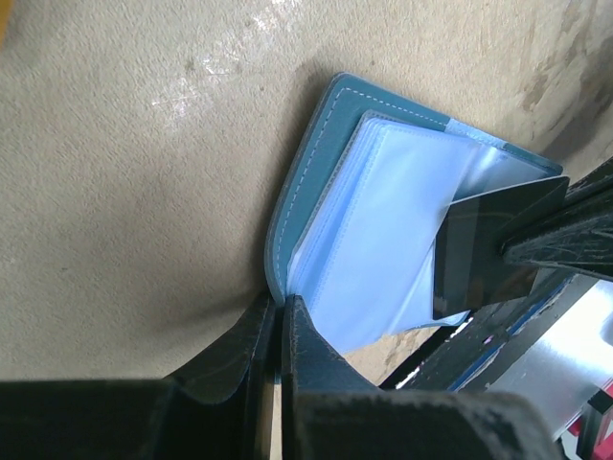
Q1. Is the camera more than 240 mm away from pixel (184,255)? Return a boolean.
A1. false

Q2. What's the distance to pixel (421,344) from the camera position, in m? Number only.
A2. 0.242

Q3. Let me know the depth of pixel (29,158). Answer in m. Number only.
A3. 0.089

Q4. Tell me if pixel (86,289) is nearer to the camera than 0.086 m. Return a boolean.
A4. false

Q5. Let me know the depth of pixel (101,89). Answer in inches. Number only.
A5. 3.5

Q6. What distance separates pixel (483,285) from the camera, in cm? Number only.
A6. 20.0

